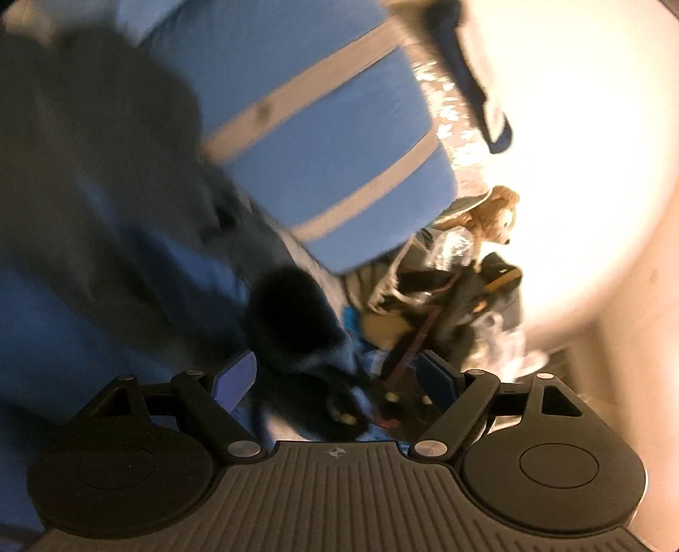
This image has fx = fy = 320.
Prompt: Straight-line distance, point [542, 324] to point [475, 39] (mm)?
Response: 2433 mm.

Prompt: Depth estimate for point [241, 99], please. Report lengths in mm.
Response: 313 mm.

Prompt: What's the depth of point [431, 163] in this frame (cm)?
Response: 51.9 cm.

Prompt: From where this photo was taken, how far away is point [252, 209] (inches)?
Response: 17.8 in.

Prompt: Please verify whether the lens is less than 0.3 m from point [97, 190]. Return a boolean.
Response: True

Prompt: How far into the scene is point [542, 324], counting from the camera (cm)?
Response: 217.3 cm.

